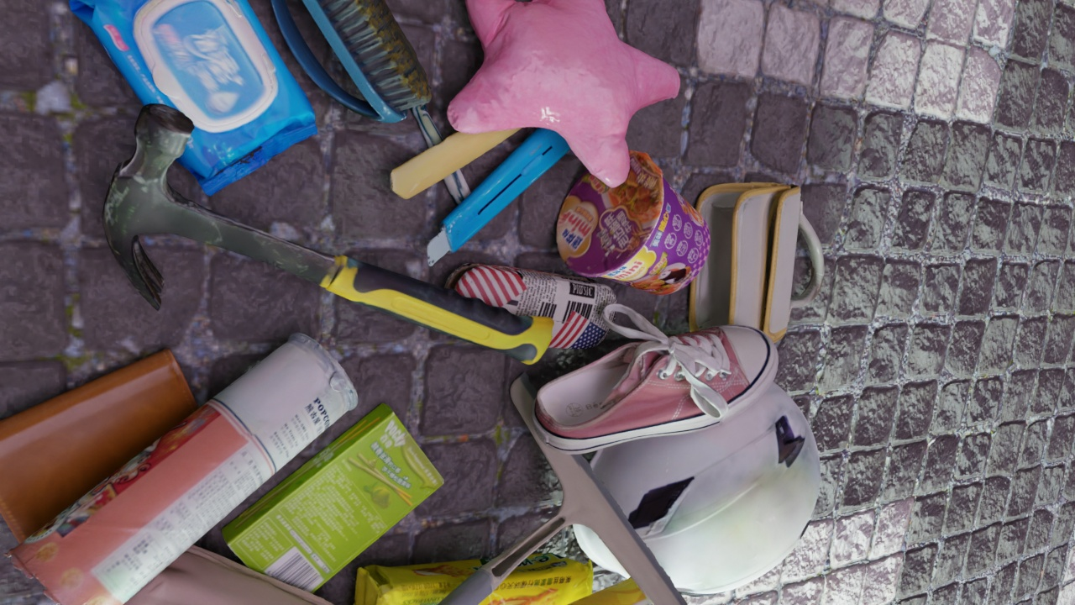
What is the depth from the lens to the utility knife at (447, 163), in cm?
59.8
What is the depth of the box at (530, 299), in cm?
66.2
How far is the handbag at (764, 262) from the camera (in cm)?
78.7
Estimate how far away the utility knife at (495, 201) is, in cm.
62.3
